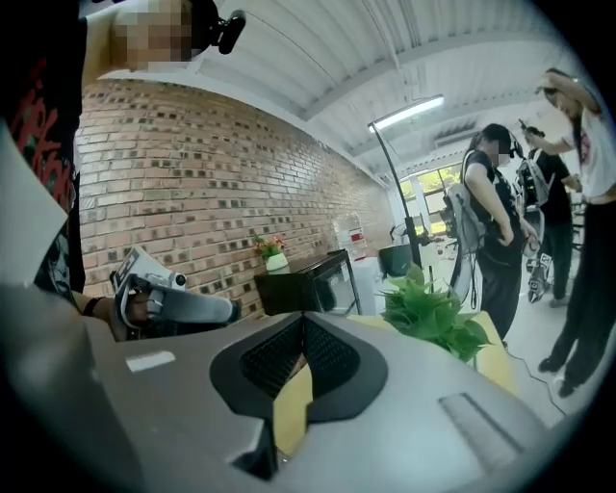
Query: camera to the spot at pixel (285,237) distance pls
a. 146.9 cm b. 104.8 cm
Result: b
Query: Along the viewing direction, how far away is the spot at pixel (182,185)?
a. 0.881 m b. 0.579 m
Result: b
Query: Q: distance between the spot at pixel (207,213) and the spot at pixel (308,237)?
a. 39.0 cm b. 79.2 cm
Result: b
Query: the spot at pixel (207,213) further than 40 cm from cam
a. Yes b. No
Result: a
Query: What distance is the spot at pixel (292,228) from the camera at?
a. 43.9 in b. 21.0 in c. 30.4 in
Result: a
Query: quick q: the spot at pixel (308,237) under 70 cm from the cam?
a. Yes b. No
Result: b
